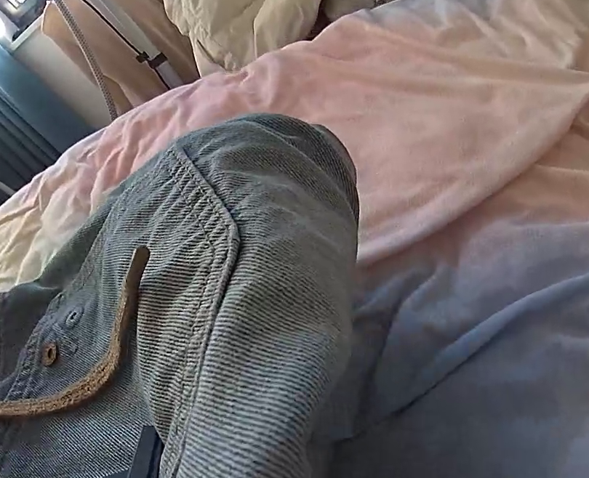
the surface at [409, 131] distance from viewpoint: 27.1 centimetres
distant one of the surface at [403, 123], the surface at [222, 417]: the surface at [403, 123]
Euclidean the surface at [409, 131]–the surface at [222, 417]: 23.2 centimetres
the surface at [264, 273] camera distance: 10.7 centimetres
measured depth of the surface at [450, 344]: 16.9 centimetres
